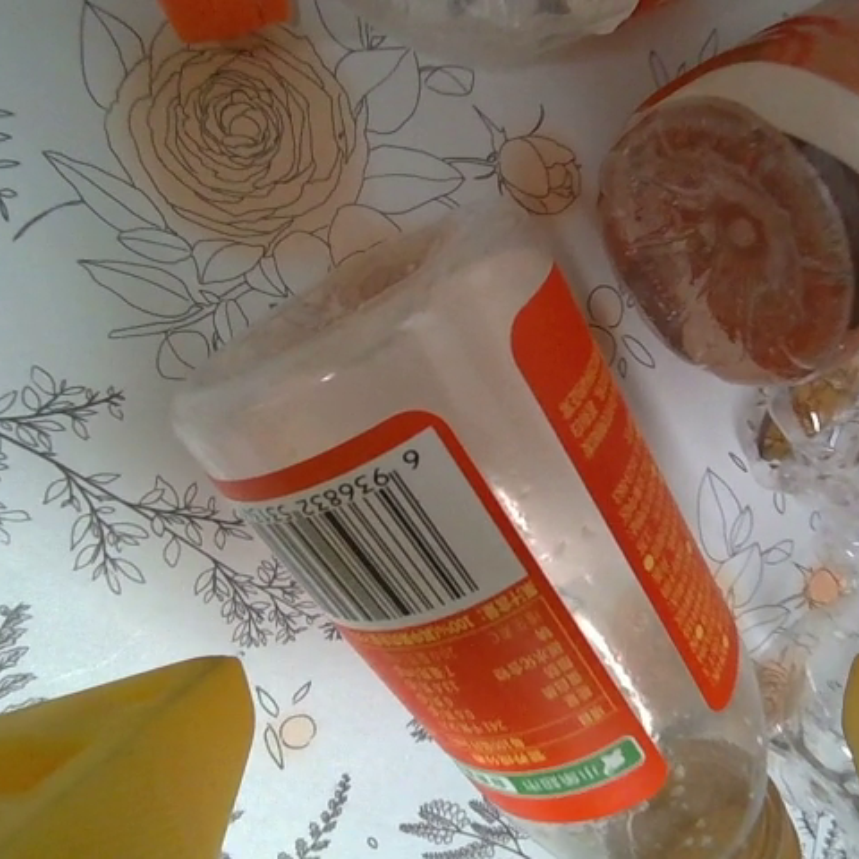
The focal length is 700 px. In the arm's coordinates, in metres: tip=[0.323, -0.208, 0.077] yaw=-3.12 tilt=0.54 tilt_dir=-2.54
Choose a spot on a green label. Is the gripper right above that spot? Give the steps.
Green label: at (612, 761)
Where the gripper would land: (544, 682)
Gap right in the picture ≈ 0.012 m
Gap up in the picture ≈ -0.016 m
Picture right, in the arm's axes = (cos(yaw), sin(yaw)) = (cos(-3.12), sin(-3.12)) = (-1.000, -0.022)
Picture up, in the arm's axes = (-sin(yaw), cos(yaw)) = (0.022, -1.000)
Move = gap right * picture right + gap up * picture up = 0.012 * (-1.000, -0.022) + (-0.016) * (0.022, -1.000) = (-0.012, 0.016) m
Target = tip + move = (0.323, -0.208) + (-0.012, 0.016) = (0.311, -0.192) m
Length of the move = sqrt((-0.012)^2 + 0.016^2) = 0.02000 m
Lined up (within 0.02 m)? 0.02000 >= 0.02, so no
